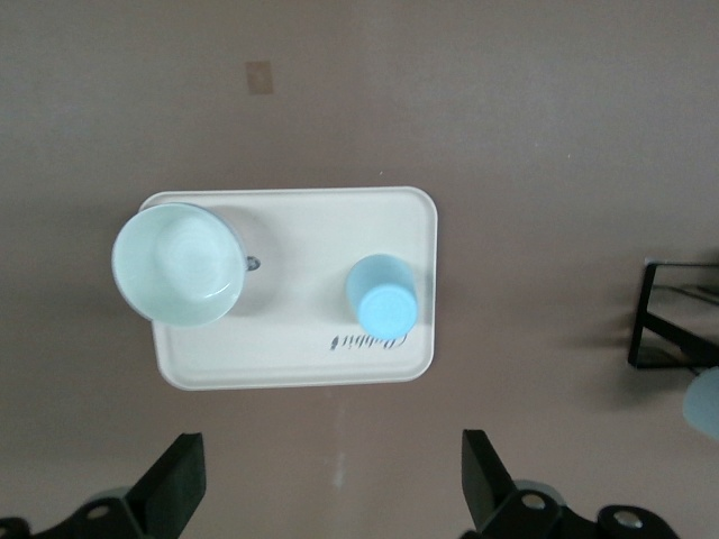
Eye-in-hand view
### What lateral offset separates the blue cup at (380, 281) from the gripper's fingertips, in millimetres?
26 mm to the right.

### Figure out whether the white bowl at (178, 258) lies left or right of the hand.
Left.

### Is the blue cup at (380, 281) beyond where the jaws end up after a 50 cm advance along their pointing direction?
No.

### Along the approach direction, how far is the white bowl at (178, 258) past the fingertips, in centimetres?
27.5 cm.

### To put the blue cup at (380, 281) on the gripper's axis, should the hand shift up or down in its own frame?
Up.

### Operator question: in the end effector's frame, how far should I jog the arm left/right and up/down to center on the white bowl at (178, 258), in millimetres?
175 mm to the left / 54 mm up.

